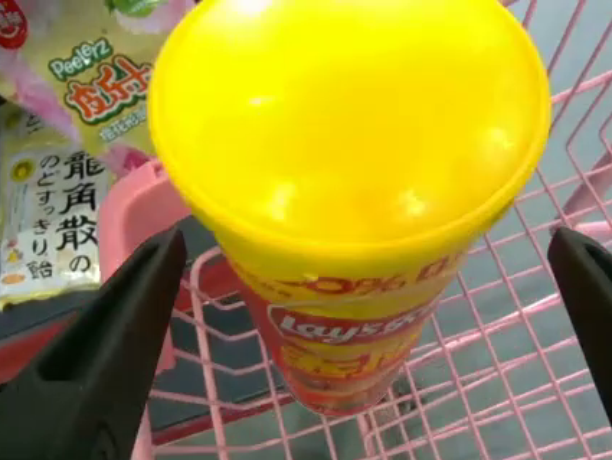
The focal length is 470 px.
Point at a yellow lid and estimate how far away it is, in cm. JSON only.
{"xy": [350, 113], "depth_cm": 7.5}
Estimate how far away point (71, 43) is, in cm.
32.1
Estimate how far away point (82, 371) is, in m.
0.081
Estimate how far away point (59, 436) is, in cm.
6.6
